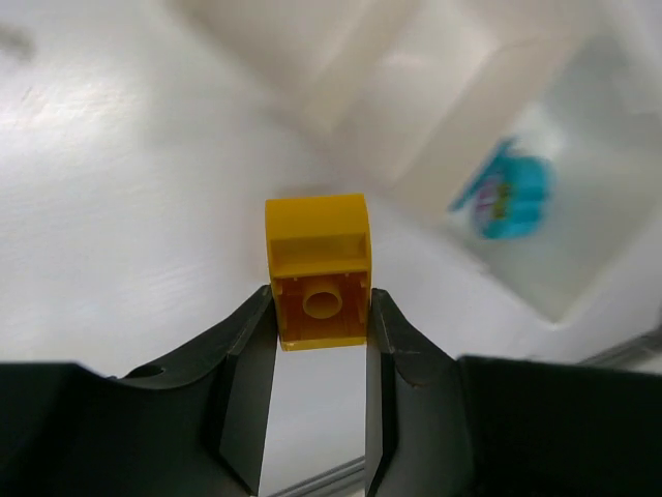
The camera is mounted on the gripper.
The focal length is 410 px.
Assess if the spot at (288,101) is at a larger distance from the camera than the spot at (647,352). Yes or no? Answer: no
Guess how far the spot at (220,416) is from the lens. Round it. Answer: 8 centimetres
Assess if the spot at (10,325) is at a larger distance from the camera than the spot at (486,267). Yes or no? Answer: no
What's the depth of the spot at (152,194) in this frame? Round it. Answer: 24 centimetres
